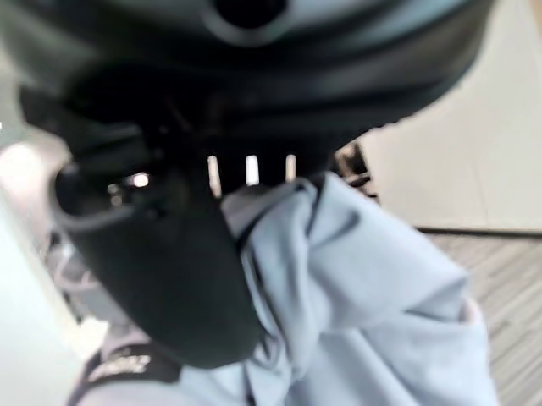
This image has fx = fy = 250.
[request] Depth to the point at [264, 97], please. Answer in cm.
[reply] roughly 5.6cm
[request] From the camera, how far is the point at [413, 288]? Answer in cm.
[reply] roughly 8.6cm
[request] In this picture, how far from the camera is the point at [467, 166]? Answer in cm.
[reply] roughly 143.3cm
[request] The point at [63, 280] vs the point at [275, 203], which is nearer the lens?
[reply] the point at [275, 203]
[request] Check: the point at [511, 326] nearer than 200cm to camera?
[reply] yes
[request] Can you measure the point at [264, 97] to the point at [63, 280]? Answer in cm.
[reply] roughly 12.9cm
